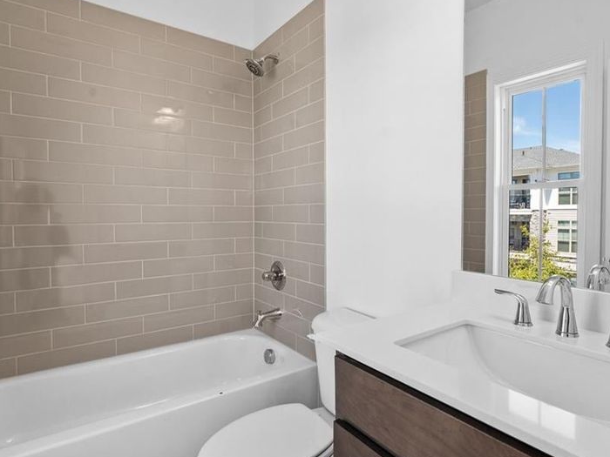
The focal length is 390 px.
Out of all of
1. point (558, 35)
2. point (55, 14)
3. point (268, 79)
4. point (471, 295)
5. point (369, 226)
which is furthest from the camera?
point (268, 79)

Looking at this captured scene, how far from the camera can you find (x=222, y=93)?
7.82ft

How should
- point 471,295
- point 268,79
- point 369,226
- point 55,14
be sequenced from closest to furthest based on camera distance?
point 471,295
point 369,226
point 55,14
point 268,79

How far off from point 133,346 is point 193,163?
1051 mm

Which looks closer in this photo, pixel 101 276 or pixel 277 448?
pixel 277 448

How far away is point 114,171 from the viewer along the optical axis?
2.09 m

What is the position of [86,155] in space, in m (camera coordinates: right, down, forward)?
(-1.08, -0.36, 2.02)

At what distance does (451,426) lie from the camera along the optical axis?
24.7 inches

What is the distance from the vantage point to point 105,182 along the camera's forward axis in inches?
81.5

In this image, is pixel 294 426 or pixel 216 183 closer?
pixel 294 426

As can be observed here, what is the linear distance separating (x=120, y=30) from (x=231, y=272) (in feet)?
4.72

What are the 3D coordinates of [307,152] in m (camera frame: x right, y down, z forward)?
(0.02, -0.39, 2.01)

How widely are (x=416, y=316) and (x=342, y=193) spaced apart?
0.83m

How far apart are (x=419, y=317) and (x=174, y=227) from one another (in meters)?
1.60

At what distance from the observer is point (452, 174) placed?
128cm

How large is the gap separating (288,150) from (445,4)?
1.09 metres

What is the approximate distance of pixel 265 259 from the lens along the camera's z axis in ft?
7.87

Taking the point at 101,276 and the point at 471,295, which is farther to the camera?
the point at 101,276

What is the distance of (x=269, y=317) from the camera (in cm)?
222

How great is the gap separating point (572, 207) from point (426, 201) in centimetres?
49

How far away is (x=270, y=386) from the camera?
1.73m

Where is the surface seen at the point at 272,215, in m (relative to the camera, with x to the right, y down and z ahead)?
(-0.19, -0.08, 2.32)

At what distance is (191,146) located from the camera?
2.29 metres
